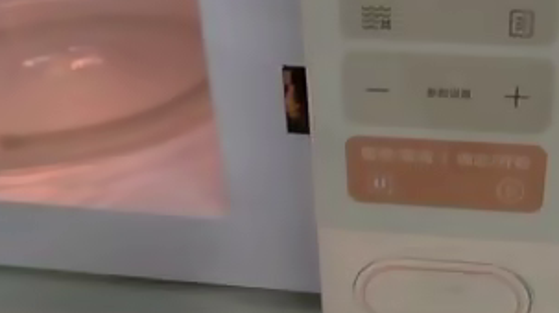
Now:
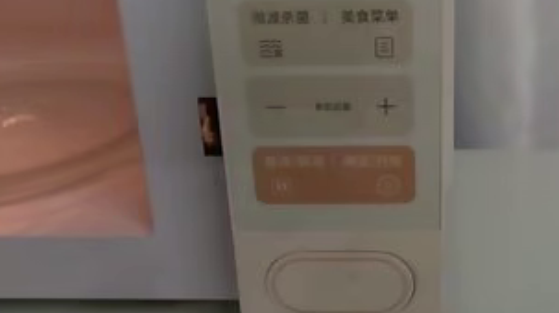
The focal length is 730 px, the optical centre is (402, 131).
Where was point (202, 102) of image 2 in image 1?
[287, 70]
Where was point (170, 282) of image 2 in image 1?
[244, 270]
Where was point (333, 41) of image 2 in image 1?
[455, 13]
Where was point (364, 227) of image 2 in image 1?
[476, 236]
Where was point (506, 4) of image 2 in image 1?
out of view
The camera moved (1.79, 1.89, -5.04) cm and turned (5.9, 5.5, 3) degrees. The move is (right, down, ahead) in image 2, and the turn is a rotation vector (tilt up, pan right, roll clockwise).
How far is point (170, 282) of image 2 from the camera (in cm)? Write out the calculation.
In image 1: (244, 270)
Lens distortion: small
With the camera's turn undone = (244, 270) rotated by (-5.9, -5.5, -3) degrees = (174, 365)
Shift in y = 365 - 282 = 83 px
Pixels from centre = 365 - 131 = 234 px
Depth = (focal length * move down - pixels from centre * move ahead) / shift = (730 * 1.89 - 234 * (-5.04)) / 83 = (1379.7 - (-1179.36)) / 83 = 2559.06 / 83 = 30.8 cm
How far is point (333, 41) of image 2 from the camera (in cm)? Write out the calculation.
In image 1: (455, 13)
Lens distortion: small
With the camera's turn undone = (455, 13) rotated by (-5.9, -5.5, -3) degrees = (380, 89)
Shift in y = 89 - 41 = 48 px
Pixels from centre = 89 - 131 = -42 px
Depth = (focal length * move down - pixels from centre * move ahead) / shift = (730 * 1.89 - (-42) * (-5.04)) / 48 = (1379.7 - 211.68) / 48 = 1168.02 / 48 = 24.3 cm
